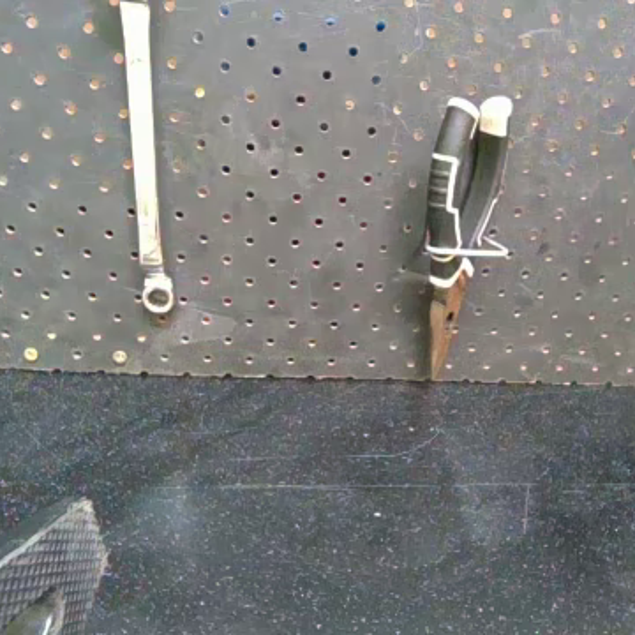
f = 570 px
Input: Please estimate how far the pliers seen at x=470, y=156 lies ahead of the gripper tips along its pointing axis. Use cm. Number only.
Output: 25.5
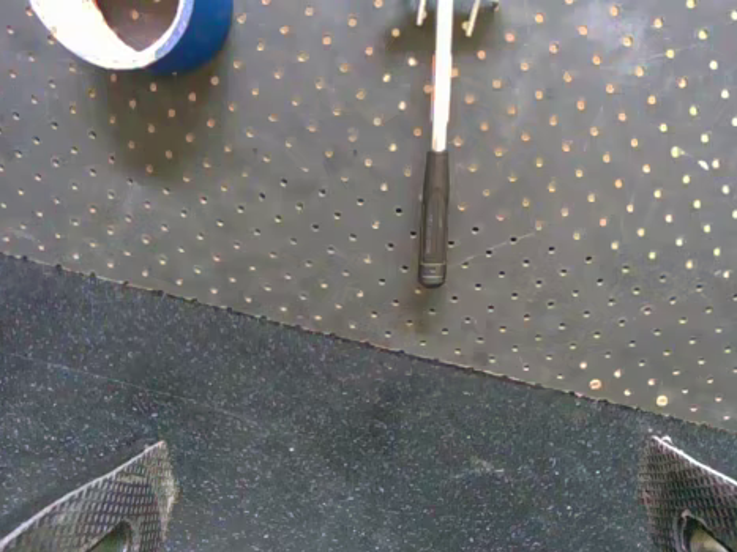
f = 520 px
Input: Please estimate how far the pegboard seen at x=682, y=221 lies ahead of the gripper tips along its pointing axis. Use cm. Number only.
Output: 23.8
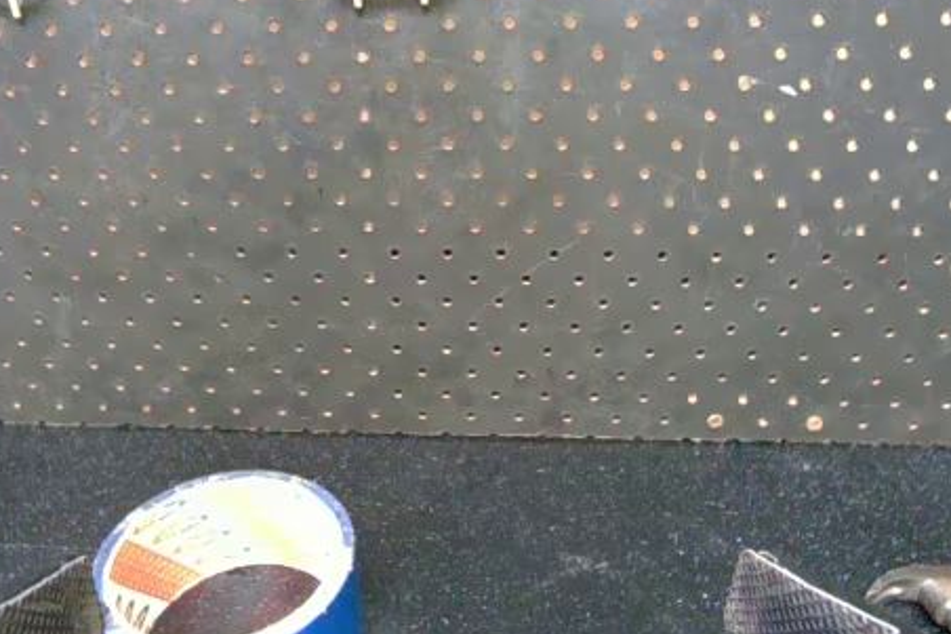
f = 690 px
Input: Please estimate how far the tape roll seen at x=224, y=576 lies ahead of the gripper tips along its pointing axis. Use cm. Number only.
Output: 14.1
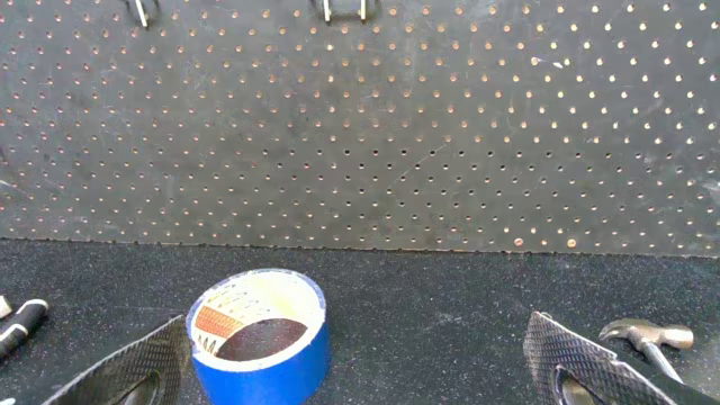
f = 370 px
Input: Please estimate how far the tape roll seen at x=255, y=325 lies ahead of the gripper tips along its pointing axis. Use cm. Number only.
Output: 14.1
